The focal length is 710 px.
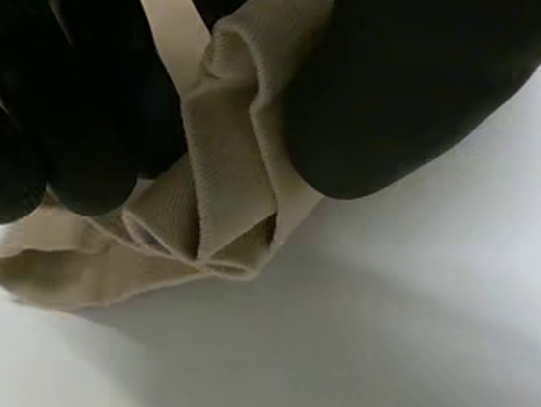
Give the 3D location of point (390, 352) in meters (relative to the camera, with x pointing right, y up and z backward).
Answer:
(0.031, -0.039, -0.190)

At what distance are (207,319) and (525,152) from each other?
0.103 metres

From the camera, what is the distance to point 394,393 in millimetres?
184

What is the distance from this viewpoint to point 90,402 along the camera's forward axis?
22.3 cm

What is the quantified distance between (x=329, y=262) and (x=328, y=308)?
0.048ft

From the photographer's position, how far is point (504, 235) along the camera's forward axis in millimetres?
196

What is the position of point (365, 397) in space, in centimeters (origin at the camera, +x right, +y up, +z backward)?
(2.4, -5.0, -18.6)

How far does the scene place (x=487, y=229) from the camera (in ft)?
0.649

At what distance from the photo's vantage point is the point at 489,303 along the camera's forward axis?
0.615ft

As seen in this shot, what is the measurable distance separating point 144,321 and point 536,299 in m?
0.117

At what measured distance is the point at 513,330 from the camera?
0.182 metres

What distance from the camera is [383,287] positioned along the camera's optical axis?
200 mm

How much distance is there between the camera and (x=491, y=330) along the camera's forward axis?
184 millimetres

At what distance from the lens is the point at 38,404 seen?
232 millimetres

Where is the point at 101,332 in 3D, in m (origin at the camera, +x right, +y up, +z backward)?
(-0.058, -0.044, -0.236)
